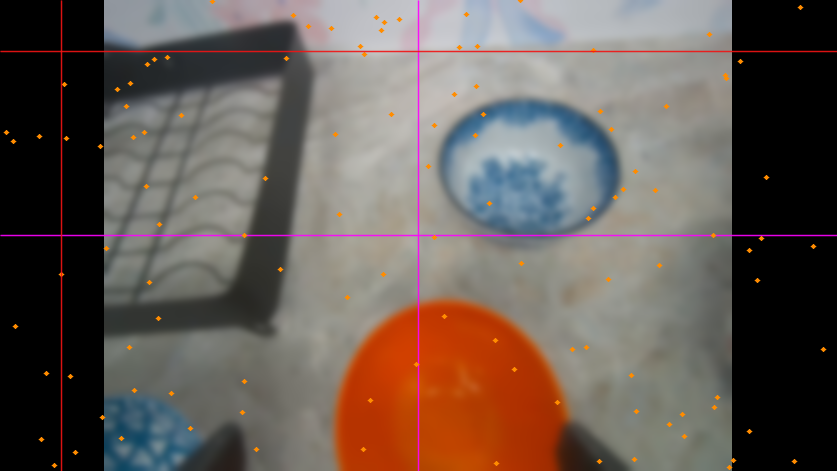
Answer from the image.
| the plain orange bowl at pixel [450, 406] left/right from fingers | right 3.2 centimetres |
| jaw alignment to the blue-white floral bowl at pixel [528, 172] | right 11.0 centimetres, up 2.0 centimetres |
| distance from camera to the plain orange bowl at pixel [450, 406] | 20.4 centimetres |
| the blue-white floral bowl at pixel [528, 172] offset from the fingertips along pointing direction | 21.3 centimetres |
